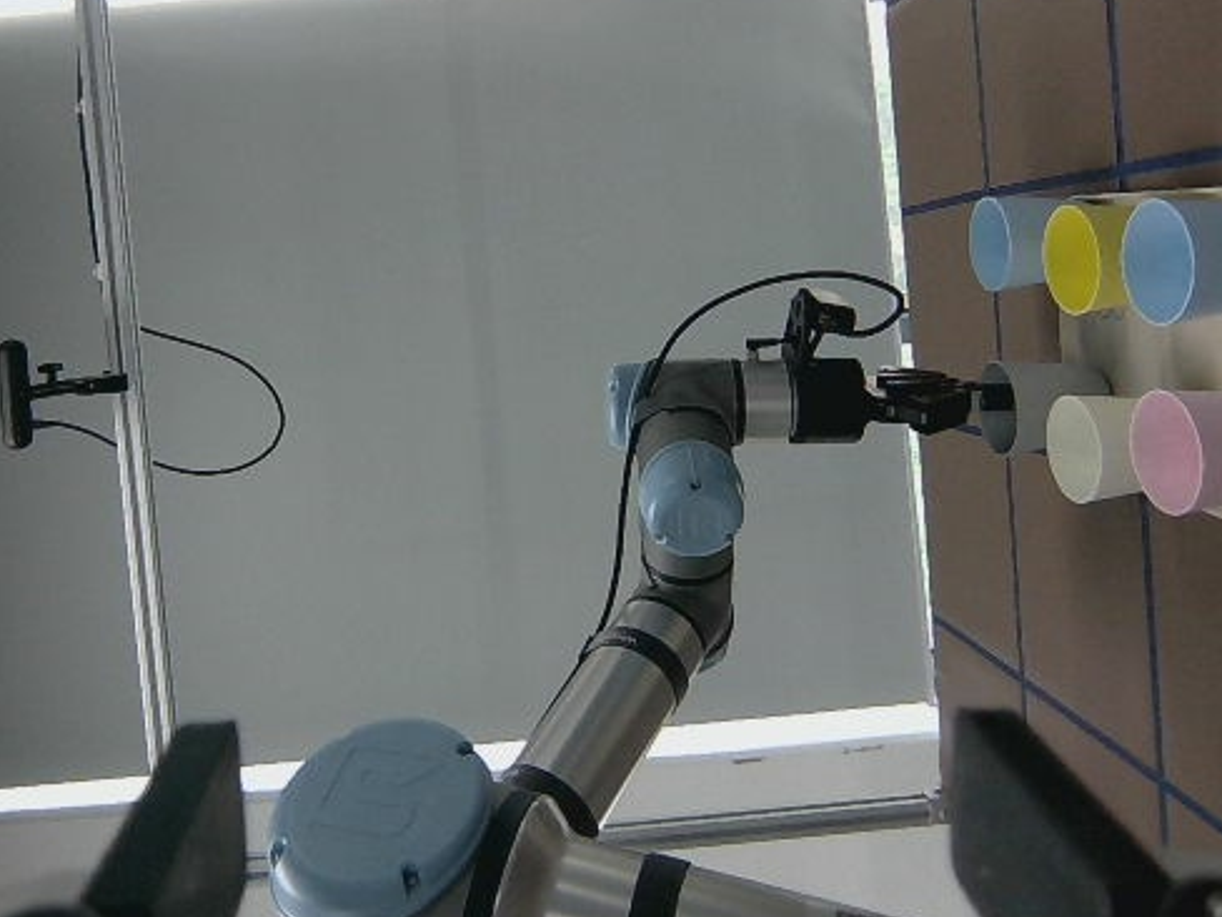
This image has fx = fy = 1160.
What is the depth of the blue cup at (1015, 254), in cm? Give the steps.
Physical size ~ 7.1 cm
Edge pixels: (1015, 196), (1015, 286)
Size in pixels = 286 - 196 = 90 px
Depth = focal length * physical size / size in pixels = 1160 * 7.1 / 90 = 91.5 cm
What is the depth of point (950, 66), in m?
1.189
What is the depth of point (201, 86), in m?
1.818
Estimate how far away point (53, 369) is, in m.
1.420
